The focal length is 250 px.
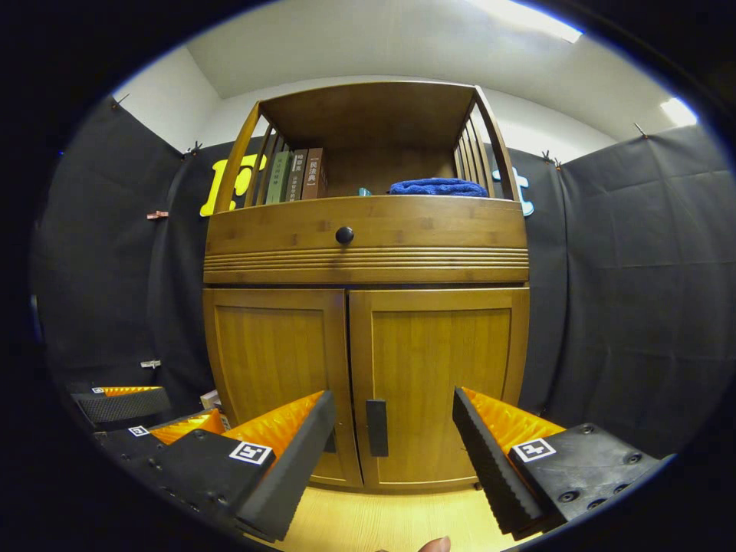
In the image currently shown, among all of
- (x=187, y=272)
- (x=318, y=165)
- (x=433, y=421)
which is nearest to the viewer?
(x=433, y=421)

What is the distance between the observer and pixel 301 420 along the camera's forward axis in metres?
0.107

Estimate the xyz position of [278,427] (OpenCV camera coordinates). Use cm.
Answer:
(-4.7, 8.5, 9.5)

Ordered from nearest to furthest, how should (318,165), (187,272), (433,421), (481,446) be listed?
(481,446) < (433,421) < (318,165) < (187,272)

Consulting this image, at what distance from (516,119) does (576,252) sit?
1.100m

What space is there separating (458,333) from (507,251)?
163 mm

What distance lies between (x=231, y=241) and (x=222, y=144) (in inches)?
44.54

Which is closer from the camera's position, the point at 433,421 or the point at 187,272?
the point at 433,421

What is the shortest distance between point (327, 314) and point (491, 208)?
31.8 cm

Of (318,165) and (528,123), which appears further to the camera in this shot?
(528,123)

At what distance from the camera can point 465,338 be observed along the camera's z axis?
12.90 inches

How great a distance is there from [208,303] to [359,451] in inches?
15.85

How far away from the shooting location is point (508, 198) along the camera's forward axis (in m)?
0.367

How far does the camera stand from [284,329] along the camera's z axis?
1.183ft

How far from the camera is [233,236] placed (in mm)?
389

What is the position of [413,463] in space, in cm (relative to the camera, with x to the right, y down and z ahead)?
(7.2, 39.0, 32.0)

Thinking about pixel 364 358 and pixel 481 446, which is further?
pixel 364 358

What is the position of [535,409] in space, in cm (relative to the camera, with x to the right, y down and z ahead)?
(80.7, 75.2, 82.7)

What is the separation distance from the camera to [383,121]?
65.0cm

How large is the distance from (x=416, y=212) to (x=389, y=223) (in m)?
0.046

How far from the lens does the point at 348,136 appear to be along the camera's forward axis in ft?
2.437

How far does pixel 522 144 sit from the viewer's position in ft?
3.463

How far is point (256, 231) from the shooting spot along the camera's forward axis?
0.386 metres
